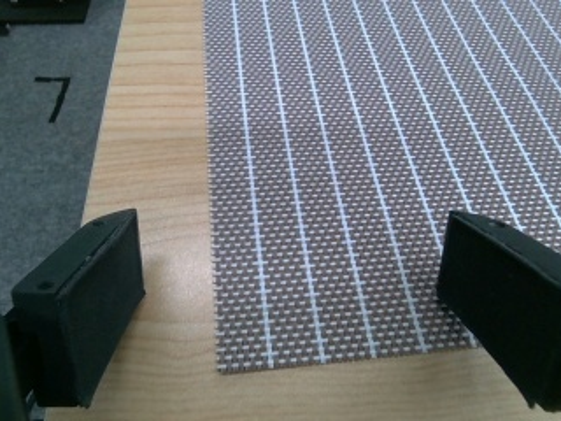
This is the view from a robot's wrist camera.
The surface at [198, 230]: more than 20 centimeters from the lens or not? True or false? False.
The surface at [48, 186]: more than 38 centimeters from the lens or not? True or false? True.
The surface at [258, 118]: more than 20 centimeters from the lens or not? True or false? False.
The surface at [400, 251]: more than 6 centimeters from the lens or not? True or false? True.
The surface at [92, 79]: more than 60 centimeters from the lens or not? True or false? True.
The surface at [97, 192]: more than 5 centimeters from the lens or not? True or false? True.
